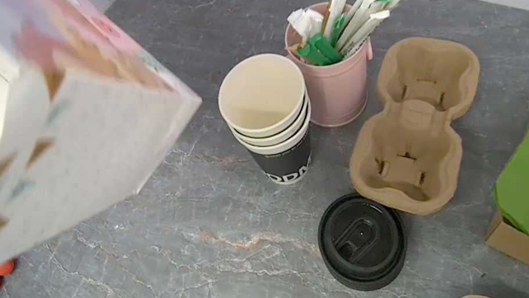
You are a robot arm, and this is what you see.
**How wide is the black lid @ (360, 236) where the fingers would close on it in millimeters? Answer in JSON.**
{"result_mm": 88}

